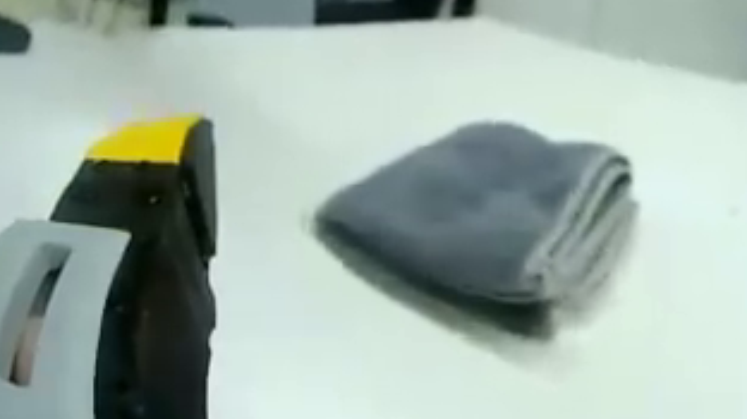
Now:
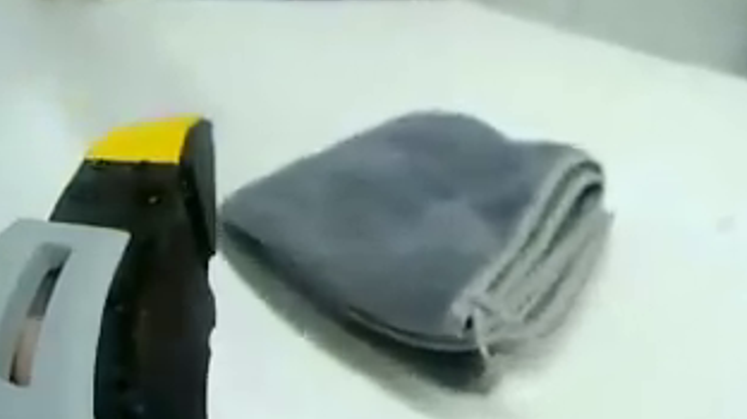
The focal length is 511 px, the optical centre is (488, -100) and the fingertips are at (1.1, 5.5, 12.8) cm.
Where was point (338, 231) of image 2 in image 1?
[422, 217]
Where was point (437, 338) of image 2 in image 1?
[510, 292]
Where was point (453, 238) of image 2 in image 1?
[513, 219]
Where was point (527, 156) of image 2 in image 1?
[567, 154]
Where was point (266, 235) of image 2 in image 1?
[362, 224]
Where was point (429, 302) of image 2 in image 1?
[501, 267]
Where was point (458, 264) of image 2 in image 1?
[520, 238]
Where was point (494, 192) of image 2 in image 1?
[543, 183]
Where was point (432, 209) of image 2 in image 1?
[494, 198]
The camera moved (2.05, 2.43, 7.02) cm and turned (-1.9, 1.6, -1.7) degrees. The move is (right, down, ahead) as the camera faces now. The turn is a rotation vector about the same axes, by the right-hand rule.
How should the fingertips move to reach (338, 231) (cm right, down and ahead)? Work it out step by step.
Match in image 1: (422, 217)
Lens distortion: too large to triangulate
Depth: about 19.6 cm
Right of the camera: about -7.0 cm
Down from the camera: about 15.5 cm
From the fingertips = (right, down, depth) - fingertips = (-7.0, 15.5, 19.6) - (1.1, 5.5, 12.8) = (-8.1, 10.0, 6.8) cm
If I closed now, would that point be between the fingertips? no
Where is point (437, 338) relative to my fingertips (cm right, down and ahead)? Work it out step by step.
Match in image 1: (510, 292)
Lens distortion: too large to triangulate
Depth: about 14.9 cm
Right of the camera: about -2.1 cm
Down from the camera: about 17.7 cm
From the fingertips = (right, down, depth) - fingertips = (-2.1, 17.7, 14.9) - (1.1, 5.5, 12.8) = (-3.2, 12.2, 2.1) cm
If I closed now, would that point be between the fingertips? no
